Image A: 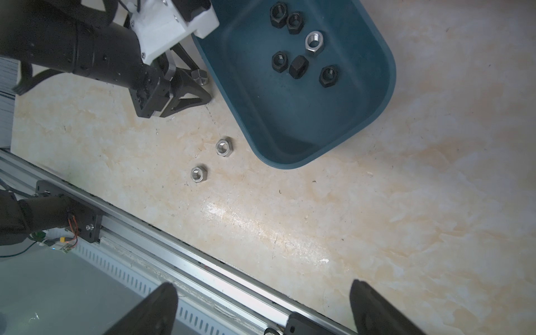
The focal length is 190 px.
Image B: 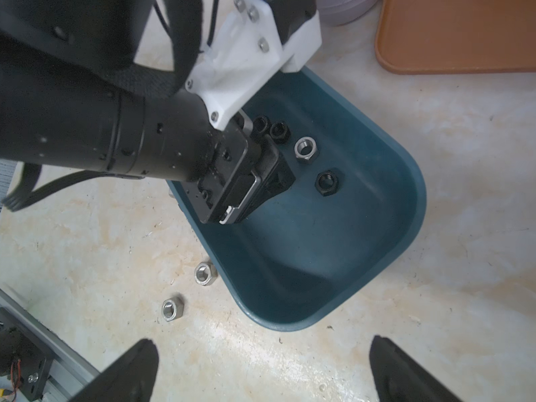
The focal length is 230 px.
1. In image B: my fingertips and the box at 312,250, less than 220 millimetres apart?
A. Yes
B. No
A. Yes
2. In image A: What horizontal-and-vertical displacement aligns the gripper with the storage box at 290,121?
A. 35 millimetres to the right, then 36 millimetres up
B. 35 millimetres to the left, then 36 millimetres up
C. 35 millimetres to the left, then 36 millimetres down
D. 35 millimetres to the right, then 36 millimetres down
A. 35 millimetres to the right, then 36 millimetres up
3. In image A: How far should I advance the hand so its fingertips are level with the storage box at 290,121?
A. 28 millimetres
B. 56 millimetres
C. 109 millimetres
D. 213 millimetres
D. 213 millimetres
